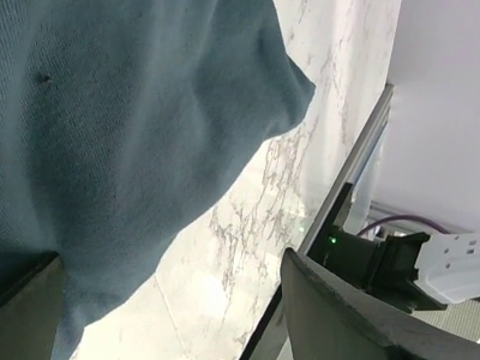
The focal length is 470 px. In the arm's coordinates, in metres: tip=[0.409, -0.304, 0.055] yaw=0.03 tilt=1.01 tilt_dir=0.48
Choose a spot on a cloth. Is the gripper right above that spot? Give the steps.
Cloth: at (18, 87)
Going straight down, the gripper lands at: (120, 241)
Gap right in the image ≈ -0.028 m
Gap up in the image ≈ 0.058 m
Image right, in the arm's axes = (cos(yaw), sin(yaw)) = (cos(0.03), sin(0.03)) = (1.000, 0.030)
Image up, in the arm's axes = (-sin(yaw), cos(yaw)) = (-0.030, 1.000)
Move = gap right * image right + gap up * image up = -0.028 * (1.000, 0.030) + 0.058 * (-0.030, 1.000) = (-0.030, 0.057) m
Goal = tip + move = (0.409, -0.304) + (-0.030, 0.057) = (0.379, -0.247) m
Distance to move = sqrt((-0.030)^2 + 0.057^2) = 0.064 m
Lined up (within 0.02 m)? 0.064 >= 0.02, so no
